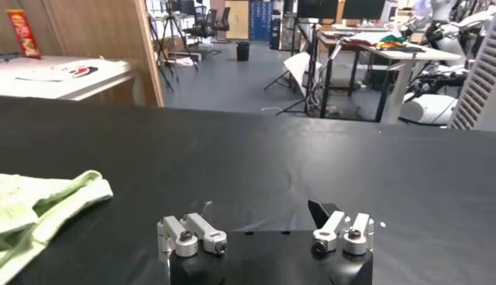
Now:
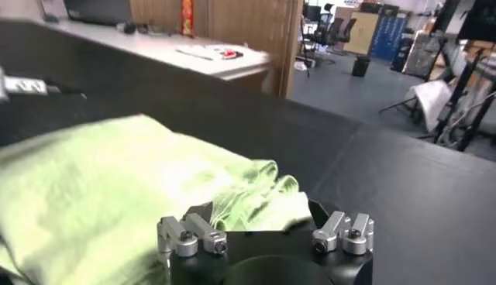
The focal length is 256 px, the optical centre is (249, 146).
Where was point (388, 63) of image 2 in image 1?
[267, 43]
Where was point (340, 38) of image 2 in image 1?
[220, 27]
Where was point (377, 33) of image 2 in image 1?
[252, 18]
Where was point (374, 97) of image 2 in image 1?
[259, 77]
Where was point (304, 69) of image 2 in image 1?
[192, 64]
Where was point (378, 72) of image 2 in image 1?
[259, 53]
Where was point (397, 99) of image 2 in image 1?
[277, 74]
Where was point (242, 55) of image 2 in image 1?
[96, 69]
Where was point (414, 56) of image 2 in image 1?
[283, 35]
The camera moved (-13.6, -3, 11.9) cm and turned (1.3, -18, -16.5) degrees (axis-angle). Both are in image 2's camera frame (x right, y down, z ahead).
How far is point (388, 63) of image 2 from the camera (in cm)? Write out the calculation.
Same point in image 1: (267, 43)
Lens distortion: small
Corrected for the turn = (267, 43) rotated by (-1.3, 18, 16.5) degrees = (382, 63)
Parallax in x = 382 - 388 = -6 px, too small to triangulate
Estimated depth: about 647.1 cm
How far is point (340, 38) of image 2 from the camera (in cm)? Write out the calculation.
Same point in image 1: (220, 27)
Lens distortion: small
Corrected for the turn = (220, 27) rotated by (-1.3, 18, 16.5) degrees = (336, 38)
Parallax in x = 336 - 340 = -4 px, too small to triangulate
Estimated depth: about 691.4 cm
